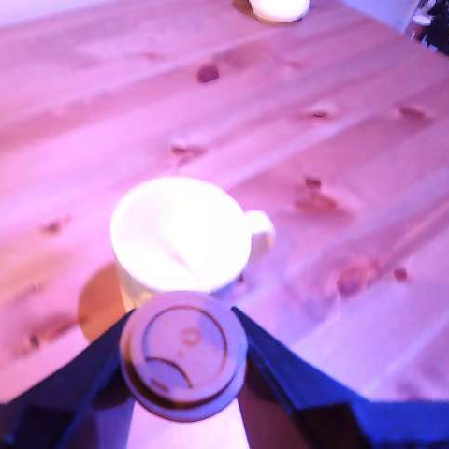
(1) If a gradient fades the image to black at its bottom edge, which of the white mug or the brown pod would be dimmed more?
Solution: the brown pod
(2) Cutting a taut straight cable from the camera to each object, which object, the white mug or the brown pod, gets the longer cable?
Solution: the white mug
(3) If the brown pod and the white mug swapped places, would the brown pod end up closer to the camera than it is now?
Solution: no
